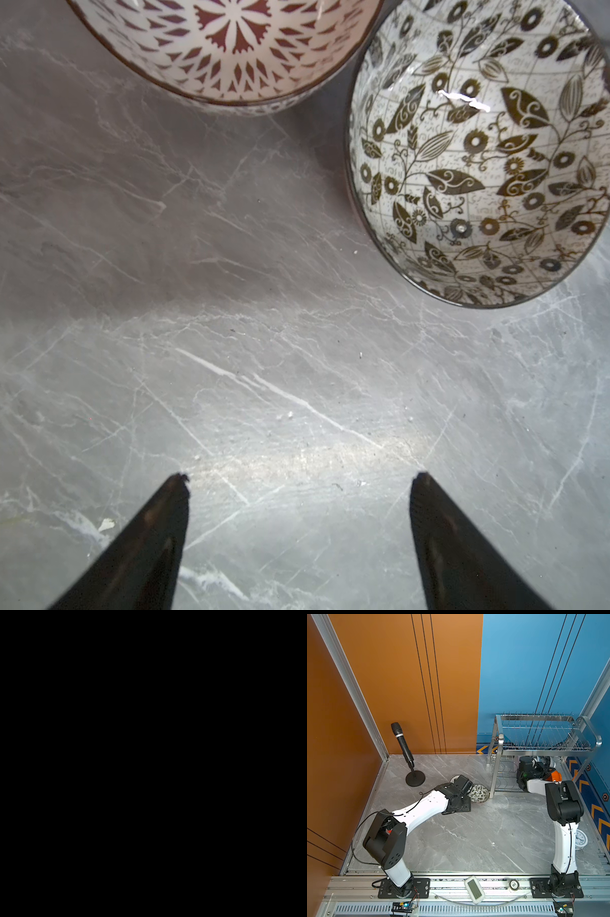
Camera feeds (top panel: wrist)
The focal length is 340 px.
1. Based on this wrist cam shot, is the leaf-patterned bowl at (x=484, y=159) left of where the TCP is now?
No.
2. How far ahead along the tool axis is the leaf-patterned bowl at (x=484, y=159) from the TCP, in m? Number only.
0.126
